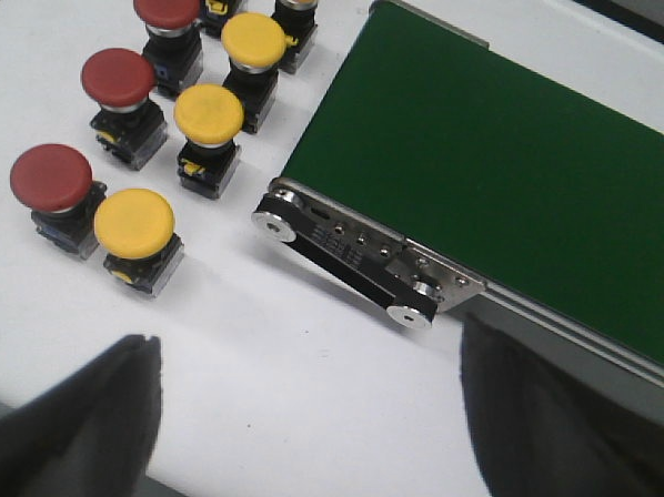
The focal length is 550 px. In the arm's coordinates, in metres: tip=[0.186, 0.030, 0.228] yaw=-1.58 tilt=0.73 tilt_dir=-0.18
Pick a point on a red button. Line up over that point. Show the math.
Red button: at (50, 176)
Where the gripper would land: (239, 430)
Error right in the image ≈ -0.108 m
Error up in the image ≈ 0.118 m
Image right, in the arm's axes = (cos(yaw), sin(yaw)) = (cos(-1.58), sin(-1.58)) = (-0.009, -1.000)
Image up, in the arm's axes = (-sin(yaw), cos(yaw)) = (1.000, -0.009)
Move = error right × image right + error up × image up = -0.108 × (-0.009, -1.000) + 0.118 × (1.000, -0.009) = (0.119, 0.107) m
New position = tip + move = (0.186, 0.030) + (0.119, 0.107) = (0.305, 0.137) m
Distance to move = √(0.119² + 0.107²) = 0.160 m
Lined up before the move (within 0.02 m)? 0.160 ≥ 0.02, so no
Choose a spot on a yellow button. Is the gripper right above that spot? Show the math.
Yellow button: at (134, 222)
Where the gripper would land: (239, 430)
Error right in the image ≈ -0.064 m
Error up in the image ≈ 0.095 m
Image right, in the arm's axes = (cos(yaw), sin(yaw)) = (cos(-1.58), sin(-1.58)) = (-0.009, -1.000)
Image up, in the arm's axes = (-sin(yaw), cos(yaw)) = (1.000, -0.009)
Move = error right × image right + error up × image up = -0.064 × (-0.009, -1.000) + 0.095 × (1.000, -0.009) = (0.096, 0.063) m
New position = tip + move = (0.186, 0.030) + (0.096, 0.063) = (0.282, 0.093) m
Distance to move = √(0.096² + 0.063²) = 0.115 m
Lined up (within 0.02 m)? 0.115 ≥ 0.02, so no
